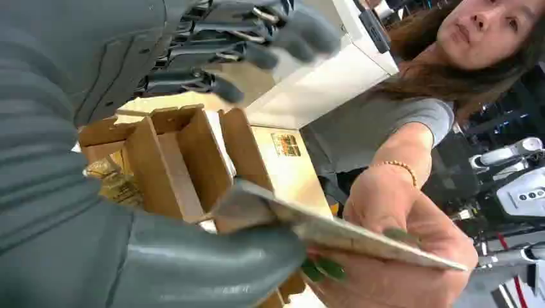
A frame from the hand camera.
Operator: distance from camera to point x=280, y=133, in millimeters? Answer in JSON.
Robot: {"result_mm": 557}
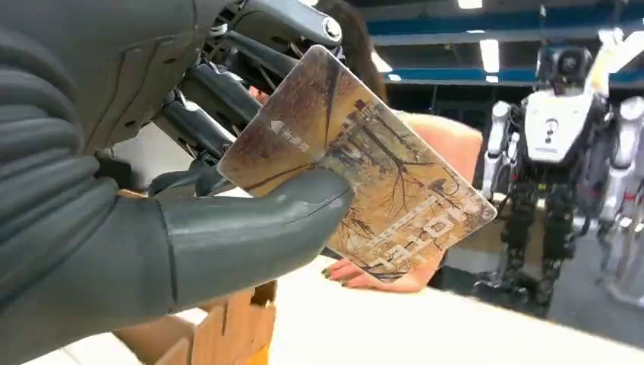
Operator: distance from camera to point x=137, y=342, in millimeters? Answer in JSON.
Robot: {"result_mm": 178}
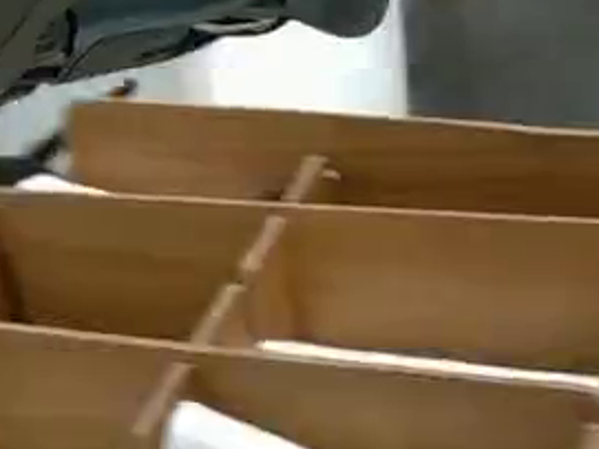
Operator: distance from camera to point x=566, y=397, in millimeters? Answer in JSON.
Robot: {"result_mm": 181}
